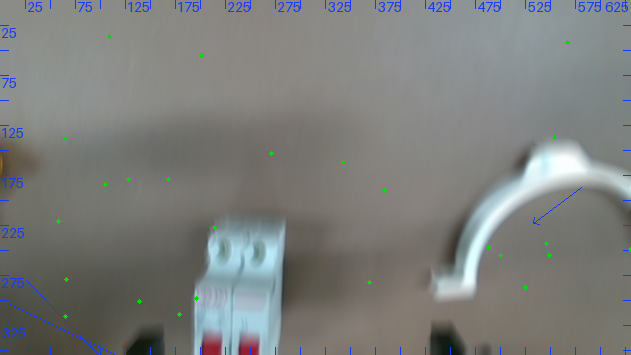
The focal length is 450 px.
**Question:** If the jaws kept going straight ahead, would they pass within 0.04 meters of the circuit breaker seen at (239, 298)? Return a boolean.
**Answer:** true

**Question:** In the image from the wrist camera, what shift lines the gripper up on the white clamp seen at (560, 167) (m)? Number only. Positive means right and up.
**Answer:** [0.138, 0.053]

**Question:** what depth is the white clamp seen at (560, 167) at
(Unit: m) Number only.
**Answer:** 0.243

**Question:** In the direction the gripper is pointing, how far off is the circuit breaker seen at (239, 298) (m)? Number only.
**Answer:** 0.045

